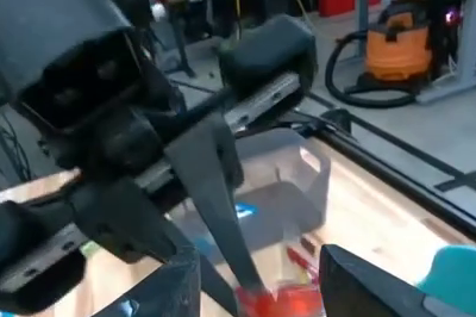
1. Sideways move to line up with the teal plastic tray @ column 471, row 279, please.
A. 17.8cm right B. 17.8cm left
A.
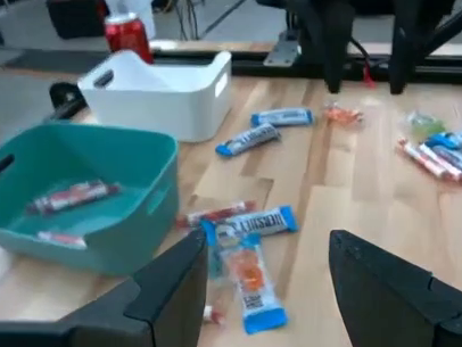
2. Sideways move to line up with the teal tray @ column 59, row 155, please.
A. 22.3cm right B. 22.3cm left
B.
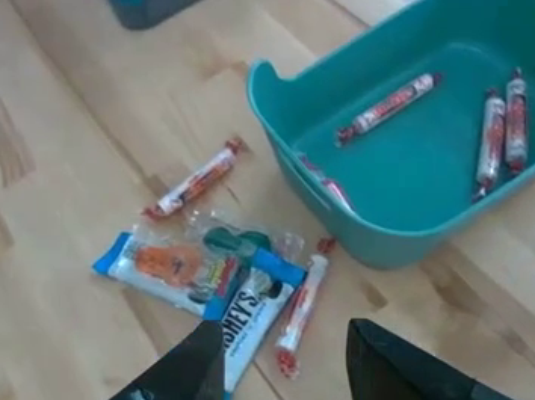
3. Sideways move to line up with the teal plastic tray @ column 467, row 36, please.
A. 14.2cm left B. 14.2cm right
B.
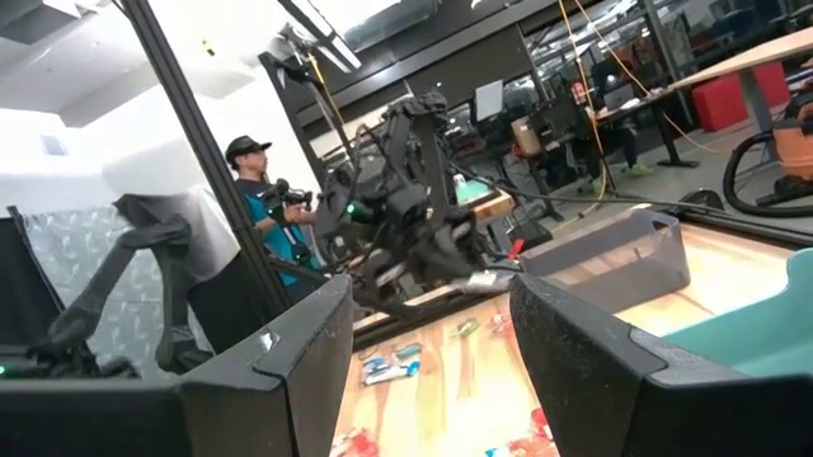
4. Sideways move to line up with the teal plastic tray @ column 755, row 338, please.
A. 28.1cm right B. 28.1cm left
A.
